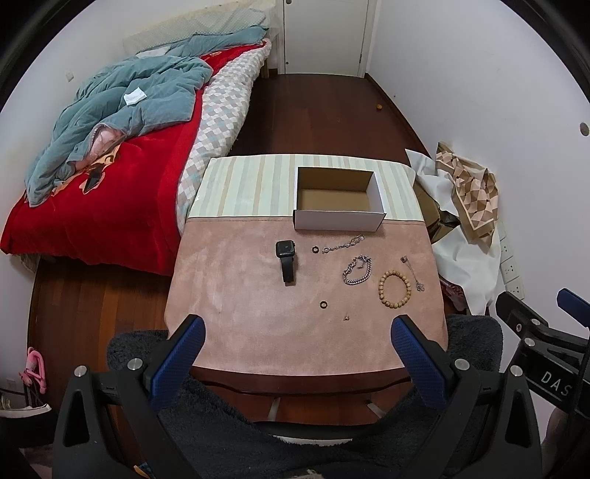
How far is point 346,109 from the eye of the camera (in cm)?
150.8

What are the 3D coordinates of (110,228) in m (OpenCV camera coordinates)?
(-0.548, -0.062, 0.497)

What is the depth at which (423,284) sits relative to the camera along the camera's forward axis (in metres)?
0.425

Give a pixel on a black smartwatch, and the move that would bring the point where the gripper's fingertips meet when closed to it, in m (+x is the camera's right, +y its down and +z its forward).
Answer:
[285, 258], offset (-0.018, -0.020, 0.270)

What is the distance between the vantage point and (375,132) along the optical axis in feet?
4.509

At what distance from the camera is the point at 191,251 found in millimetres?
452

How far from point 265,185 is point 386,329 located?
16.57 inches

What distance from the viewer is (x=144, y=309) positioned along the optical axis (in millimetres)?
807

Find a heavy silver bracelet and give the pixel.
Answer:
(356, 271)

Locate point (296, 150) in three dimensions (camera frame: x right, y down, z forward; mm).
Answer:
(1, -589, 1248)

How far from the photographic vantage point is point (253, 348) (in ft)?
1.213

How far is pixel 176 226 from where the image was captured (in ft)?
1.633

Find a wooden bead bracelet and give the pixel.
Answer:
(394, 289)

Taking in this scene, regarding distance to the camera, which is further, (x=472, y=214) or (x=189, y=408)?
(x=472, y=214)

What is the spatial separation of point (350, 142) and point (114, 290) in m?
1.595

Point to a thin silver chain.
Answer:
[342, 244]

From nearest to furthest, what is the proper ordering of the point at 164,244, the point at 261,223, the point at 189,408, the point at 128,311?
1. the point at 189,408
2. the point at 261,223
3. the point at 164,244
4. the point at 128,311

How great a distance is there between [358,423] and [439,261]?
723 millimetres

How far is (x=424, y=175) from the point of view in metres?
0.873

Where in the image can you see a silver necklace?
(412,272)

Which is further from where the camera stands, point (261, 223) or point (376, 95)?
point (376, 95)

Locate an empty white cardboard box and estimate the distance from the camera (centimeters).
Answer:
(339,217), 43.5 centimeters

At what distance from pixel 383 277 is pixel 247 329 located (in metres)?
0.281
